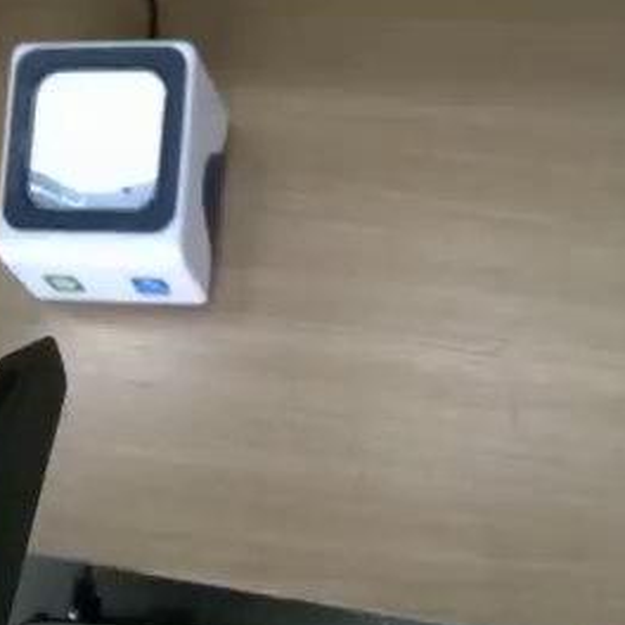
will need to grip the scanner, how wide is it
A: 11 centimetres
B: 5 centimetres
A: 11 centimetres

